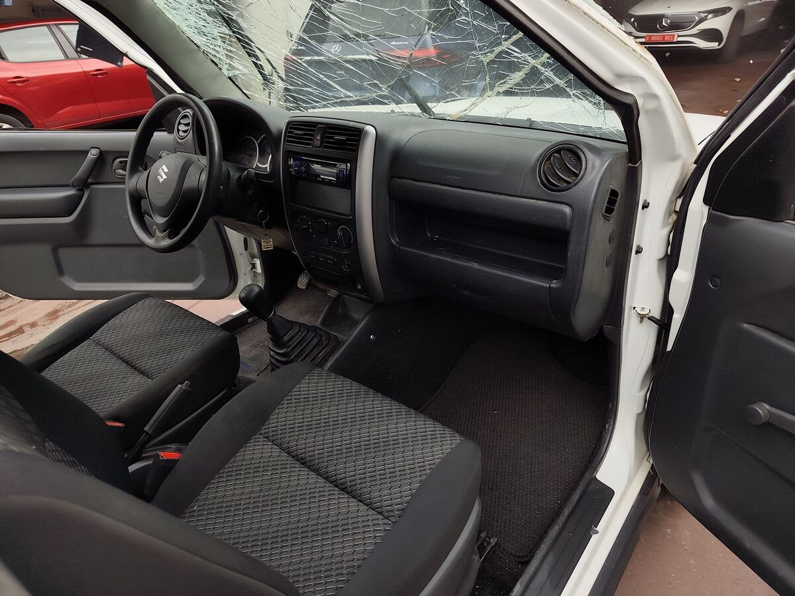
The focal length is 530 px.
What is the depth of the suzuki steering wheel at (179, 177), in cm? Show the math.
Endpoints: (172, 93), (171, 253)
Actual size ~ 37.7 cm
Size in the image = sqrt((172 - 171)**2 + (253 - 93)**2) = 160 px
Distance = focal length * actual size / size in the image = 530 * 37.7 / 160 = 124.9 cm
